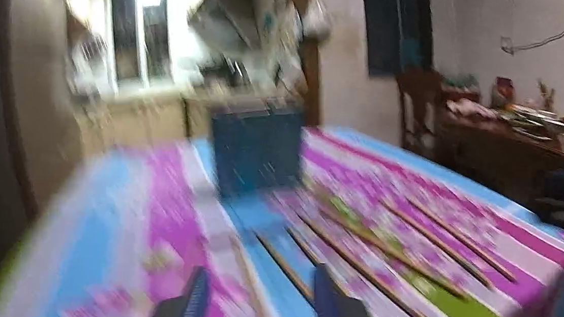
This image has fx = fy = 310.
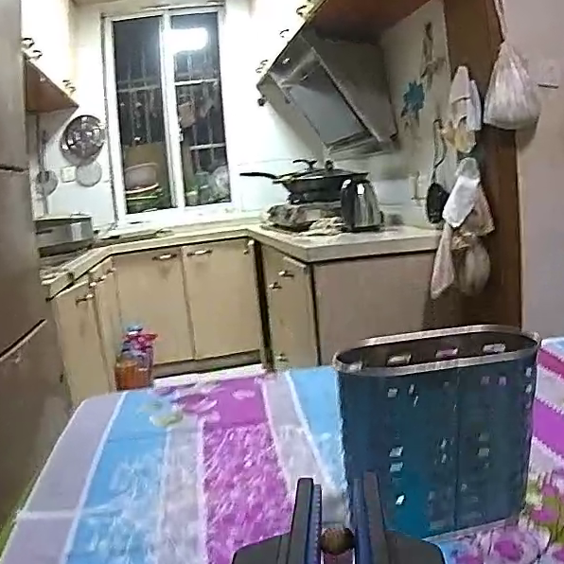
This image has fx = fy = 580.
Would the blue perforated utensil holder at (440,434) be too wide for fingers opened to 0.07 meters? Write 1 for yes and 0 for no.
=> 1
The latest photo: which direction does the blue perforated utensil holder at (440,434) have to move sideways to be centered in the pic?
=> left
